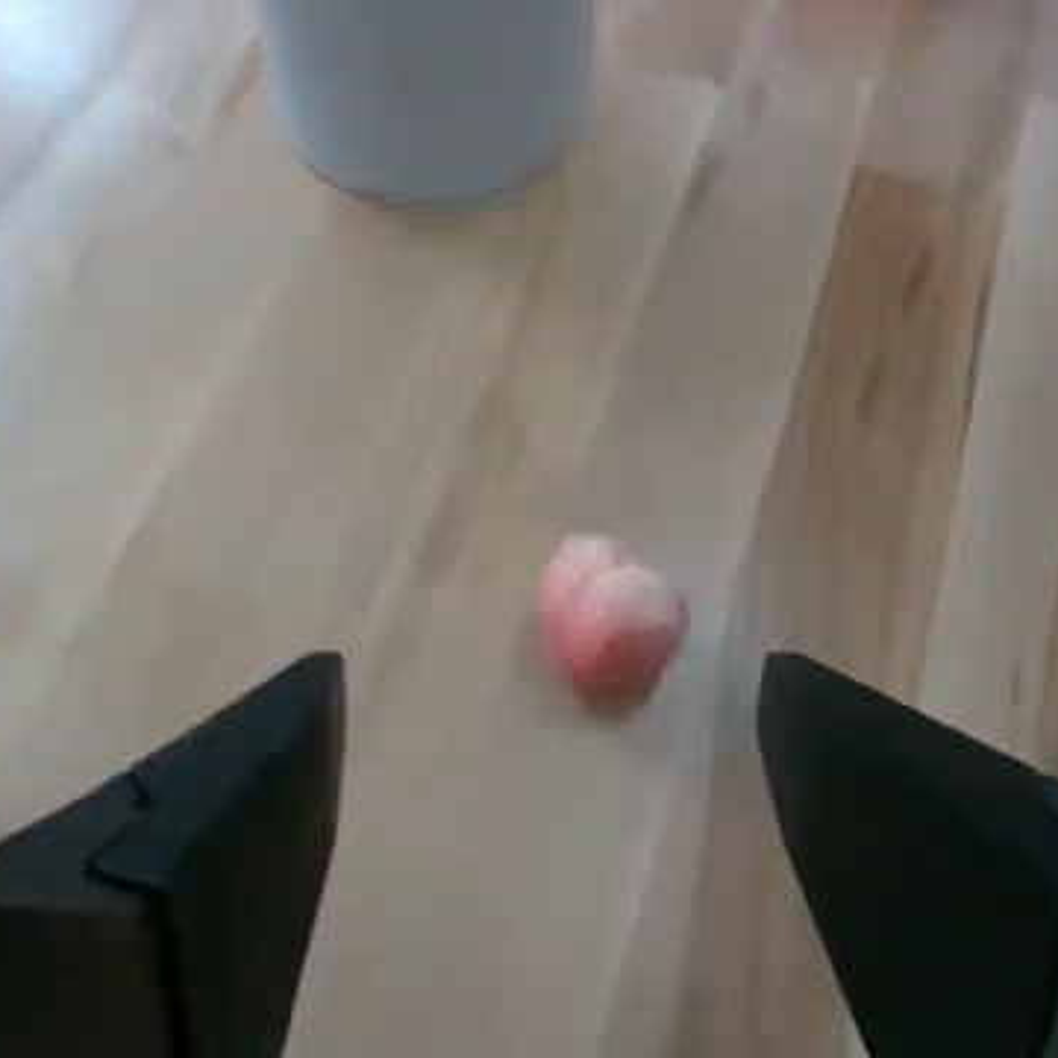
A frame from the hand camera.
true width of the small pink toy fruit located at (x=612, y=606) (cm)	3.1
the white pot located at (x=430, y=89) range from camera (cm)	23.5
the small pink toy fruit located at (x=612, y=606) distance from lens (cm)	18.6
